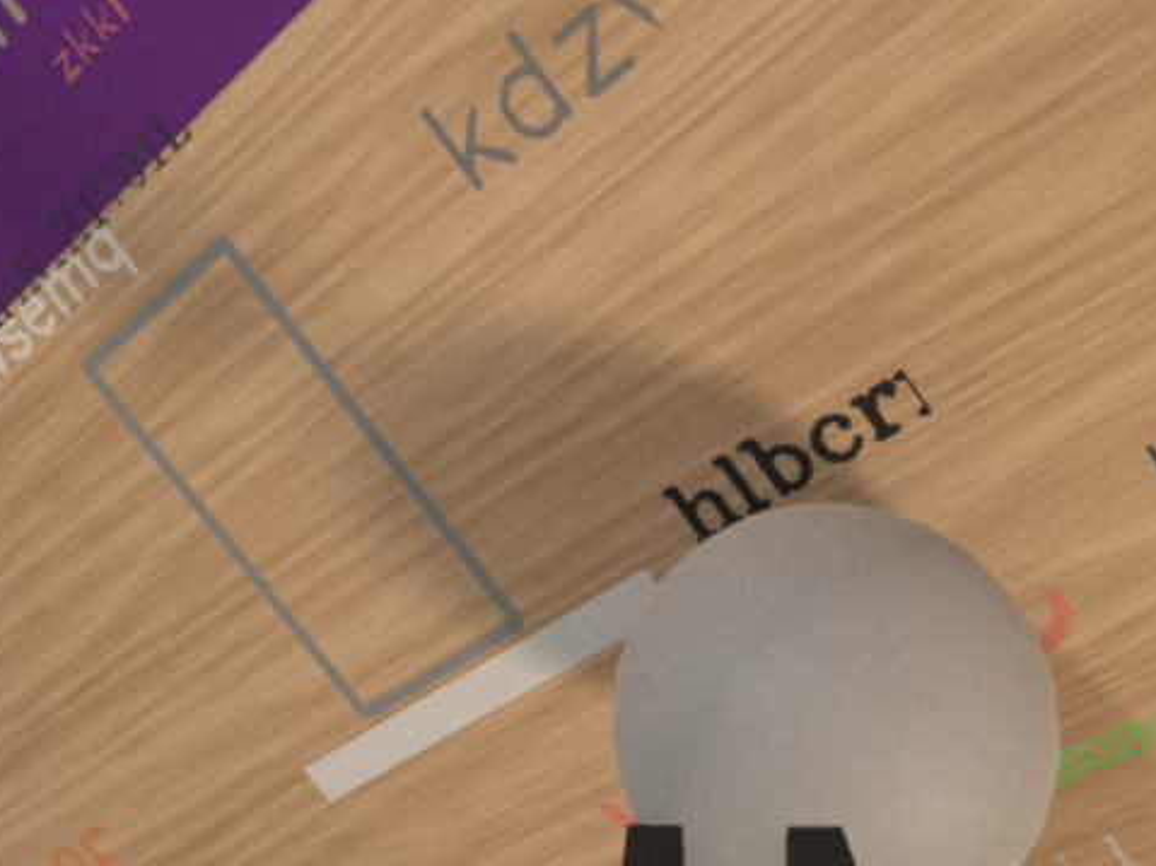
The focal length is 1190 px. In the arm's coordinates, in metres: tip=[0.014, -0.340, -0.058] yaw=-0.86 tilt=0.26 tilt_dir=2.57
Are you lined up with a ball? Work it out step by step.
Ball: at (836, 695)
Spot straight below the gripper: (760, 765)
Gap right in the image ≈ 0.008 m
Gap up in the image ≈ 0.009 m
Image right, in the arm's axes = (cos(yaw), sin(yaw)) = (cos(-0.86), sin(-0.86)) = (0.652, -0.758)
Image up, in the arm's axes = (-sin(yaw), cos(yaw)) = (0.758, 0.652)
Move = gap right × image right + gap up × image up = 0.008 × (0.652, -0.758) + 0.009 × (0.758, 0.652) = (0.012, 0.000) m
Target = tip + move = (0.014, -0.340) + (0.012, 0.000) = (0.026, -0.340) m
Length of the move = √(0.012² + 0.000²) = 0.012 m
Lined up (within 0.02 m)? 0.012 < 0.02, so yes
